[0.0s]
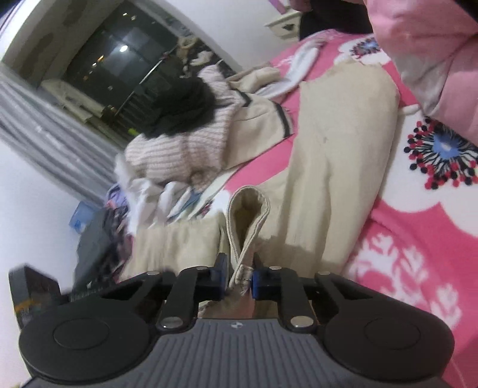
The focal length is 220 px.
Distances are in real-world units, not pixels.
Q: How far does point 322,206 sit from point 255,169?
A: ~0.209 meters
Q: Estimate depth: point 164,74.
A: ~2.723 meters
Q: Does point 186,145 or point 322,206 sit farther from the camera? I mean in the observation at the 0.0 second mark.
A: point 186,145
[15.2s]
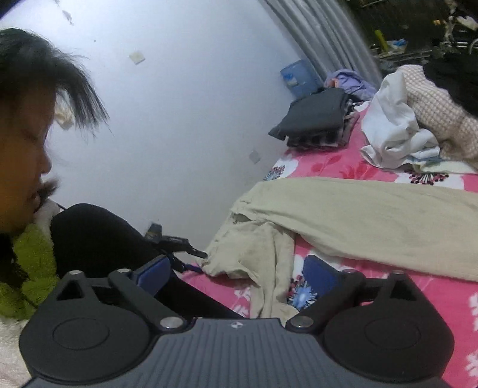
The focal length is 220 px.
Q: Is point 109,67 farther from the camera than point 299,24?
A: nope
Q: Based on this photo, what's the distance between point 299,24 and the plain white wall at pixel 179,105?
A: ~1.313 meters
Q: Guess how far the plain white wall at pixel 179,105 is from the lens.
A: ~1.273 meters
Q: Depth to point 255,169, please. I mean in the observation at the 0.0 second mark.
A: ~0.421 meters
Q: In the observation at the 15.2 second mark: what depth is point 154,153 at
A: ~1.230 meters
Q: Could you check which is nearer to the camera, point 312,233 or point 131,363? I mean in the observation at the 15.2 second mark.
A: point 131,363
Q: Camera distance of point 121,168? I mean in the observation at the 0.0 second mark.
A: ~0.488 meters
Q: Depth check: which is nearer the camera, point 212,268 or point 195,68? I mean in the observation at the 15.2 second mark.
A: point 212,268
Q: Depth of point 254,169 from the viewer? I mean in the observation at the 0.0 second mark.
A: ~0.424 meters
